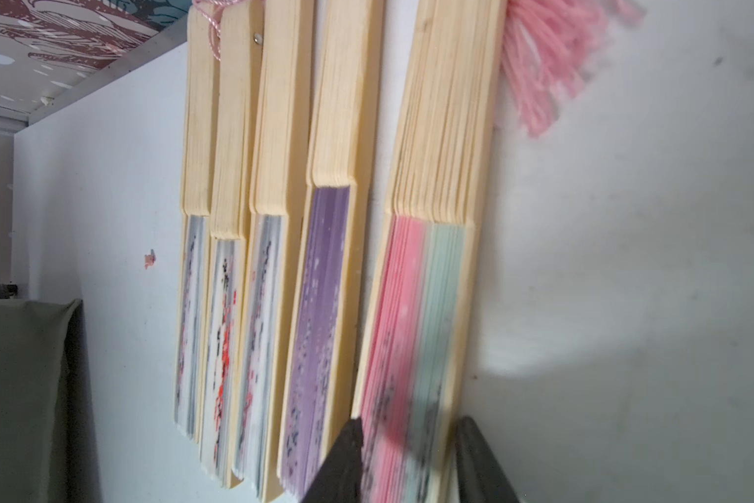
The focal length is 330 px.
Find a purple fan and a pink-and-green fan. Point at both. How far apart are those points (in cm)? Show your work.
Purple fan: pixel (316, 312), depth ≈ 12.1 cm
Pink-and-green fan: pixel (425, 312), depth ≈ 9.7 cm
Difference across the image ≈ 3.9 cm
Depth difference = 12.1 - 9.7 = 2.4 cm
Distance = √(difference across the image² + depth difference²) = √(3.9² + 2.4²) = 4.6 cm
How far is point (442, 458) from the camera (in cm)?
9.5
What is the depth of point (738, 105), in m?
0.065
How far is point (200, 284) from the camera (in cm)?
17.1
